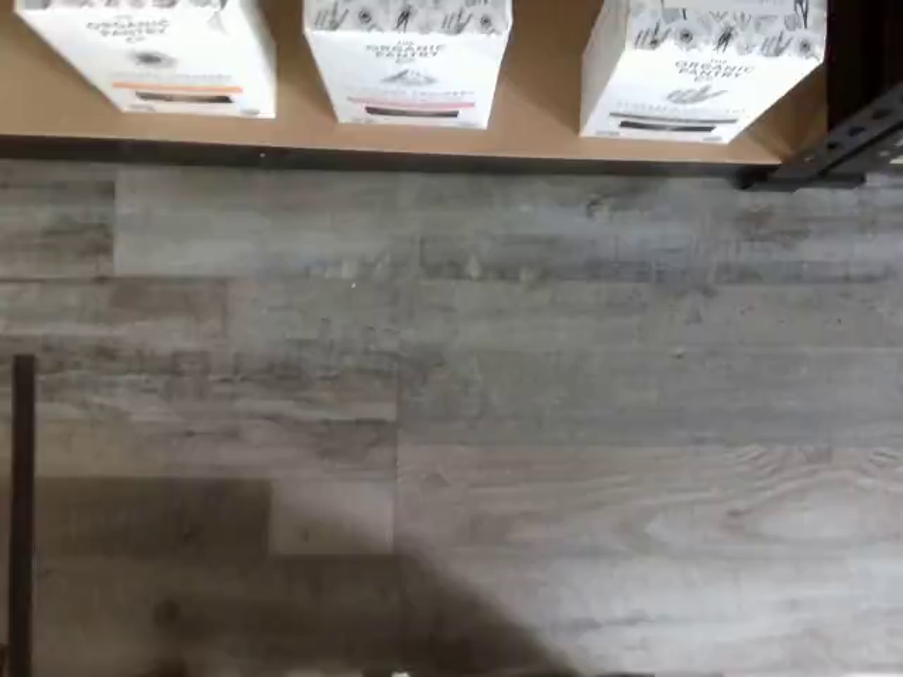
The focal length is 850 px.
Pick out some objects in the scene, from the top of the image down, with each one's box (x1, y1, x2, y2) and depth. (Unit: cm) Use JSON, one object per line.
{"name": "white cardboard box", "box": [16, 0, 277, 118], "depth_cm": 56.5}
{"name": "white cardboard box", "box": [303, 0, 512, 128], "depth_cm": 54.6}
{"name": "white cardboard box", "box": [581, 0, 827, 144], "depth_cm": 53.5}
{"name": "black metal shelf", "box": [3, 355, 37, 677], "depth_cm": 72.9}

